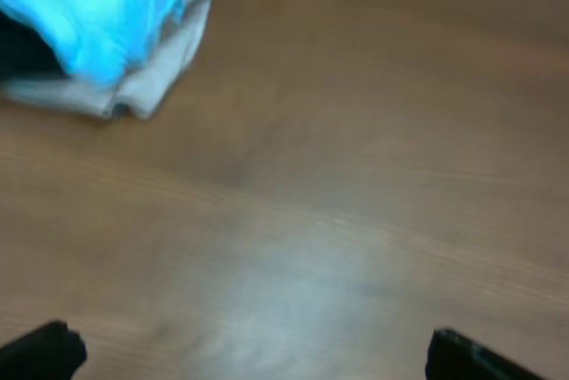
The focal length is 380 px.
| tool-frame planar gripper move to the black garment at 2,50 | left by 24.8 centimetres, up by 5.1 centimetres |
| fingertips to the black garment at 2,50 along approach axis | 32.9 centimetres |
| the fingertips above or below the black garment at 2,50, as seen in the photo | below |
